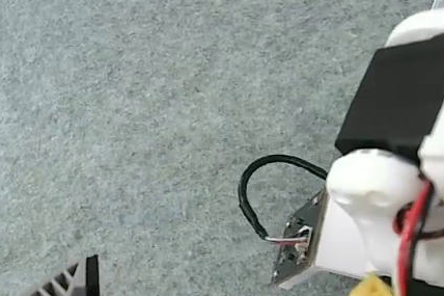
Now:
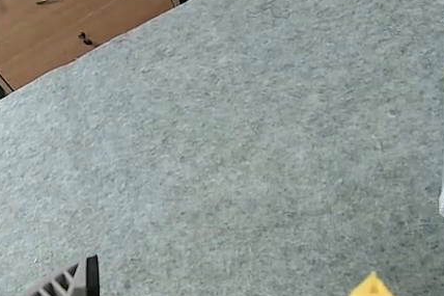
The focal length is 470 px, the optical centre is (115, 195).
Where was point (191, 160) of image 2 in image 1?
[140, 94]
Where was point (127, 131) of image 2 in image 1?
[68, 64]
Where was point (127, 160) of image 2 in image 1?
[70, 97]
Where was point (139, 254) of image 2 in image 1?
[89, 202]
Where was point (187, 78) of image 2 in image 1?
[132, 1]
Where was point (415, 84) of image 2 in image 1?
out of view
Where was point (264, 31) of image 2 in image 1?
out of view
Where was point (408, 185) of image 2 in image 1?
hidden
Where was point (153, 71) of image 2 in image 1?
out of view
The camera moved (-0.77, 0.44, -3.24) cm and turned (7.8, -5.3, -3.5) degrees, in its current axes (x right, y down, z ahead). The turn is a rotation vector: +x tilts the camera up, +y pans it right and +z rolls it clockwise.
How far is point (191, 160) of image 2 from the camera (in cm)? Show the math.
Match in image 1: (140, 94)
Lens distortion: small
Without the rotation = (140, 94) rotated by (-7.8, 5.3, 3.5) degrees = (187, 162)
Disparity in x = 187 - 191 = -4 px, too small to triangulate
Depth by eye ≈ 39.2 cm
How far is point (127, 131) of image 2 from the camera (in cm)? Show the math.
Match in image 1: (68, 64)
Lens distortion: small
Without the rotation = (68, 64) rotated by (-7.8, 5.3, 3.5) degrees = (118, 130)
Disparity in x = 118 - 127 = -9 px, too small to triangulate
Depth by eye ≈ 44.3 cm
